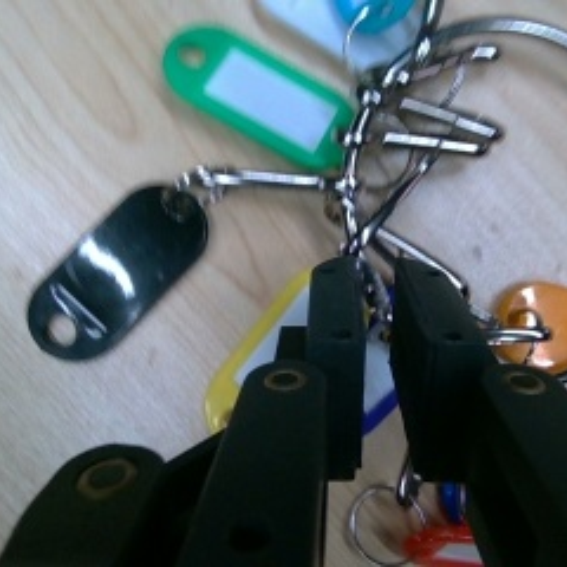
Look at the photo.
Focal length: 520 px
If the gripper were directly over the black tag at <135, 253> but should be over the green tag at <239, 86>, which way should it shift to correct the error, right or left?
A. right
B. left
A
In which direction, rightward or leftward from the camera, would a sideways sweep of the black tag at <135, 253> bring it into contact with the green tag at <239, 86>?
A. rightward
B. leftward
A
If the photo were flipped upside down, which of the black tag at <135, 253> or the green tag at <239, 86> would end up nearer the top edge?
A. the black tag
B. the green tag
A
